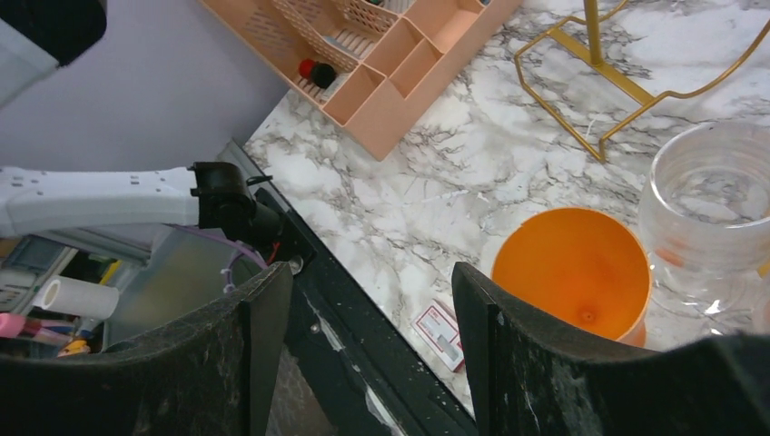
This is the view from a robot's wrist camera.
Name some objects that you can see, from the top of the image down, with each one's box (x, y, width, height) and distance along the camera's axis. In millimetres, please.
1. pink plastic organizer tray: [201, 0, 321, 160]; 531 mm
2. clear plastic cup: [638, 122, 132, 194]; 196 mm
3. orange cup: [491, 208, 161, 139]; 271 mm
4. white paper roll: [39, 276, 81, 44]; 708 mm
5. red and white box: [412, 300, 52, 72]; 403 mm

